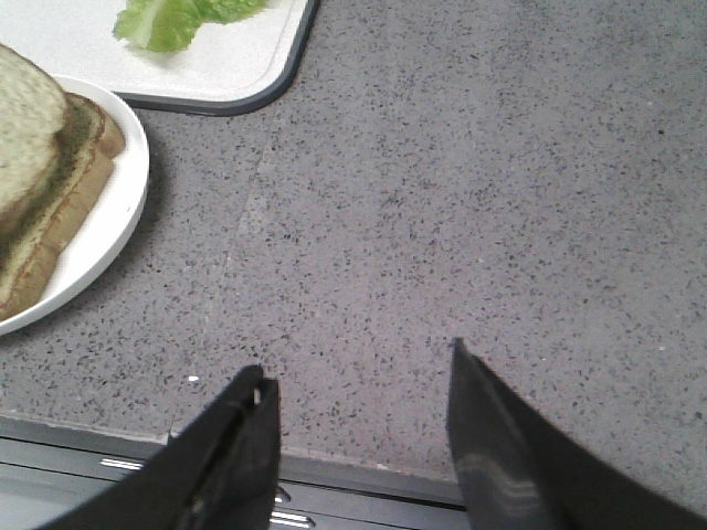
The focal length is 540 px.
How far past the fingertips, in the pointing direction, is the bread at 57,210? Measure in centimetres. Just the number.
17.7
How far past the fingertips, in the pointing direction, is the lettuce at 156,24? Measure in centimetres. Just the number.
28.5
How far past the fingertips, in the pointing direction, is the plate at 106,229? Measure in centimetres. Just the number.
18.4
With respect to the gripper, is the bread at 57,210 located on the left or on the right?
left
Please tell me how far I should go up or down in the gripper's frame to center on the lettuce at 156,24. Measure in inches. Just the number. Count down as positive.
-3.3
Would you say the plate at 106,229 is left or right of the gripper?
left
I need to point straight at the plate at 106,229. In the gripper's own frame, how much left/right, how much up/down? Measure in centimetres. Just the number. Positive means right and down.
(-13.6, 2.2)
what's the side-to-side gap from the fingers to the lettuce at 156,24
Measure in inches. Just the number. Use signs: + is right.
-5.1
